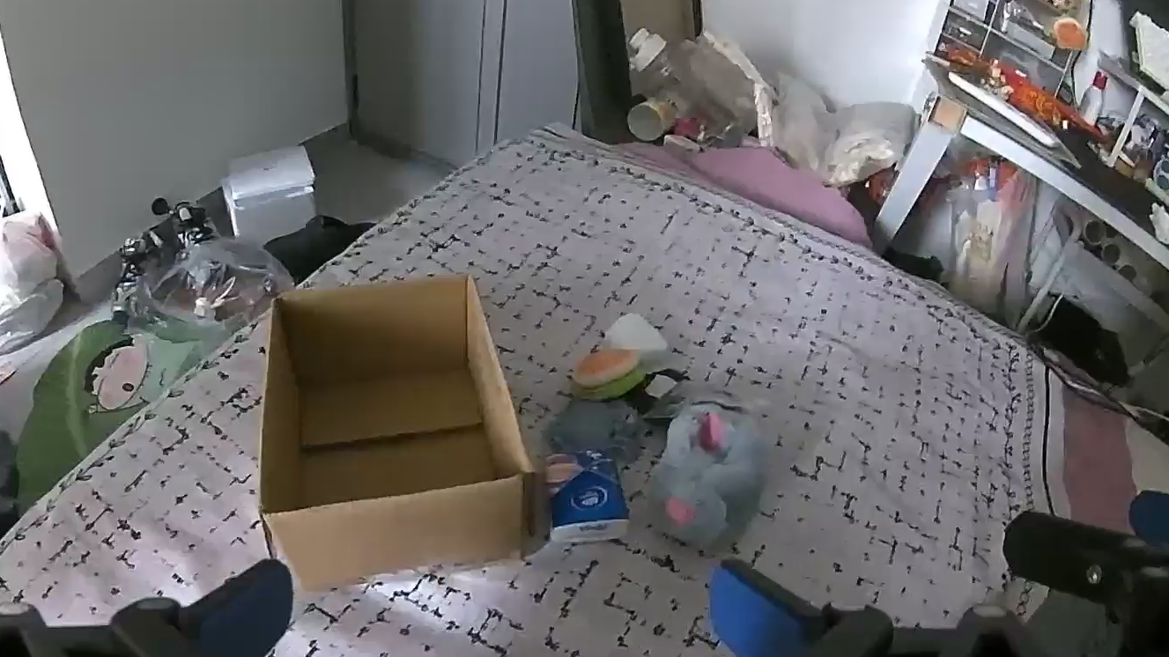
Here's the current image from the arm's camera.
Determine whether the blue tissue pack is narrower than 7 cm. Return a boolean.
True
